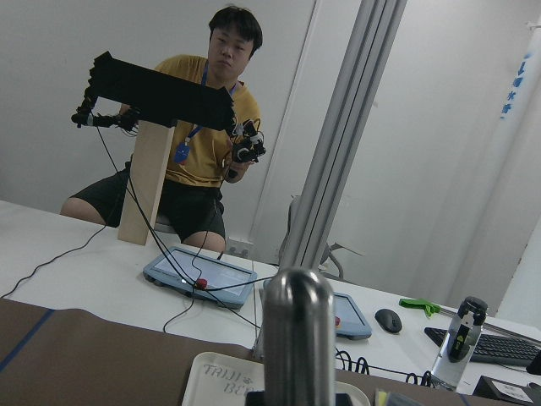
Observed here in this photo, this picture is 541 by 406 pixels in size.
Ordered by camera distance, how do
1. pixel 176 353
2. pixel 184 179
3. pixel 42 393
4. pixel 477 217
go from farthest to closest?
1. pixel 477 217
2. pixel 184 179
3. pixel 176 353
4. pixel 42 393

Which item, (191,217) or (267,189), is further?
(267,189)

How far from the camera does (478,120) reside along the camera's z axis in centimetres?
263.7

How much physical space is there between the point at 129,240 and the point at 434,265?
217.3cm

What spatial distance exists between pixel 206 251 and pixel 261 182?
1.38 metres

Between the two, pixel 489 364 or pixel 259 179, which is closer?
pixel 489 364

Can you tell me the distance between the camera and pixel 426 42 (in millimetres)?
2506

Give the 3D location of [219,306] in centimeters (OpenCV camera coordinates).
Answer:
(-13.9, 27.3, 106.1)

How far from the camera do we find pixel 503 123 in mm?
2363

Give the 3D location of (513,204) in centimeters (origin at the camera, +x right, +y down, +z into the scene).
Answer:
(139.3, -0.6, 225.3)

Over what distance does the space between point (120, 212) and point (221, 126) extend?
1.780ft

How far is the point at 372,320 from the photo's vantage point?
4.057ft

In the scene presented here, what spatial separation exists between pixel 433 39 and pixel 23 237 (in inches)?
98.51

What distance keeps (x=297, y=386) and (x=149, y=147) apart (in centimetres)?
121.1

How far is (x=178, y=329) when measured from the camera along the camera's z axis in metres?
0.92

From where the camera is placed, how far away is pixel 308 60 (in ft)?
8.21

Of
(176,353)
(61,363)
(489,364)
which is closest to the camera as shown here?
(61,363)

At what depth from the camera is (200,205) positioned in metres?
1.66

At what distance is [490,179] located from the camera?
243.8 cm

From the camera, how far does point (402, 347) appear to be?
1.12 metres

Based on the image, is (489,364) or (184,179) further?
(184,179)

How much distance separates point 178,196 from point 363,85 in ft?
3.96

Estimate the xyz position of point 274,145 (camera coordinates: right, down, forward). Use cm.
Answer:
(2.2, -39.7, 262.8)
